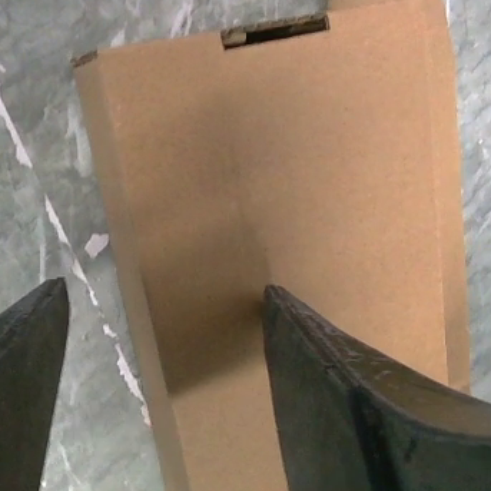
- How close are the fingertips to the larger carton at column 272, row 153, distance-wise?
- Around 4.5 cm.
